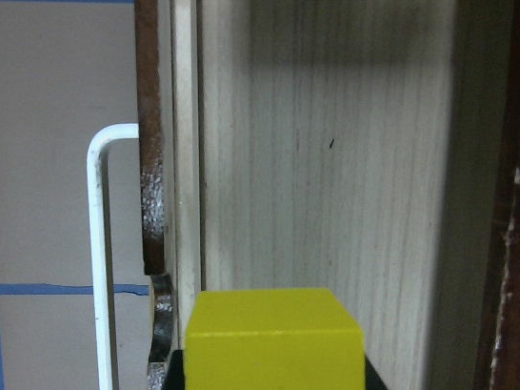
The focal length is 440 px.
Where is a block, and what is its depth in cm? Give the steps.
Position in the image: (273, 357)
Edges: (185, 365), (364, 365)
Apparent size = 364 - 185 = 179 px
Actual size ≈ 4.9 cm
Depth = focal length × actual size / apparent size = 440 × 4.9 / 179 = 12.0 cm
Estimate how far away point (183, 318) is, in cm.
22.3
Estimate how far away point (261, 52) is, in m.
0.240
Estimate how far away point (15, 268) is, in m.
0.379
